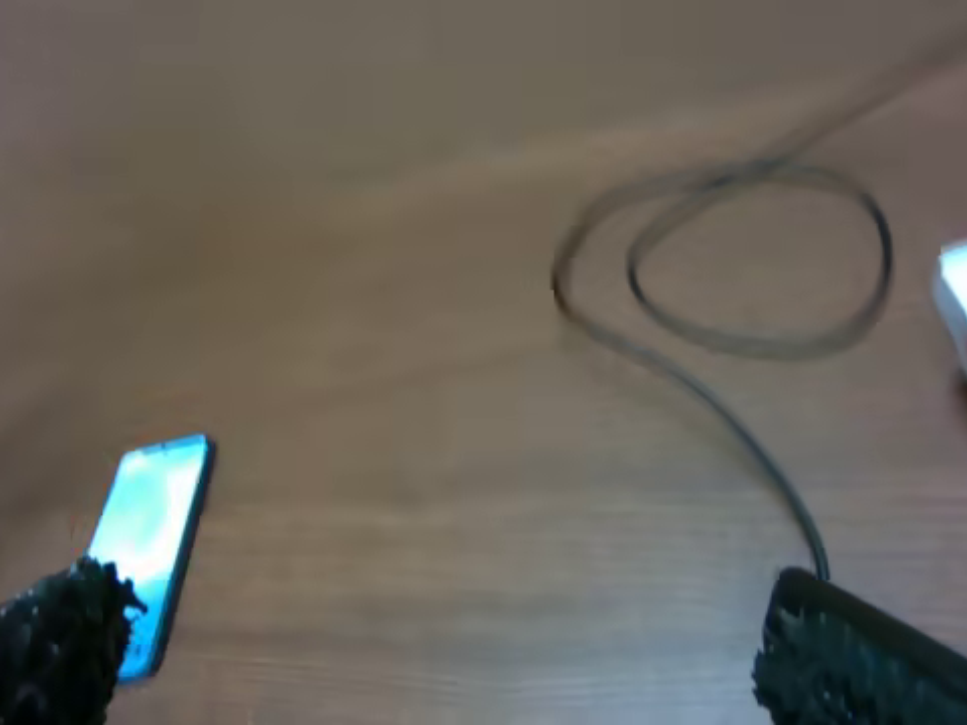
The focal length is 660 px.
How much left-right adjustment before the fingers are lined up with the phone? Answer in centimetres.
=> 19.8 left
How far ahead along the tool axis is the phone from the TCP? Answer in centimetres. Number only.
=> 26.2
